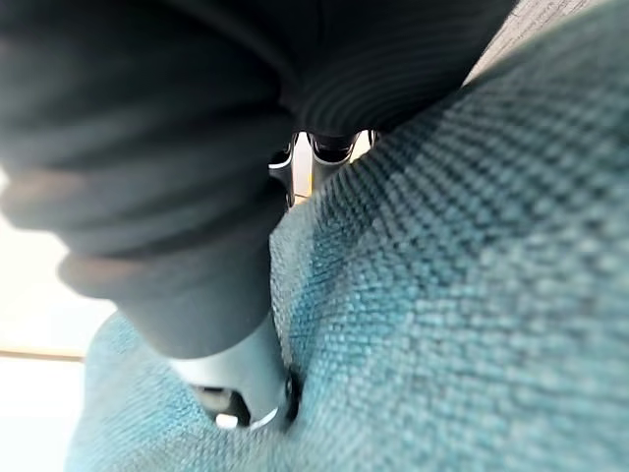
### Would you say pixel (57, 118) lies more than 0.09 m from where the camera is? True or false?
False

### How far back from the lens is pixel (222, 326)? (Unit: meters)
Roughly 0.078 m

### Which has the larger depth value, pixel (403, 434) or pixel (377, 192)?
Pixel (377, 192)

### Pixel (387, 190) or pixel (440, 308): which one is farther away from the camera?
Pixel (387, 190)

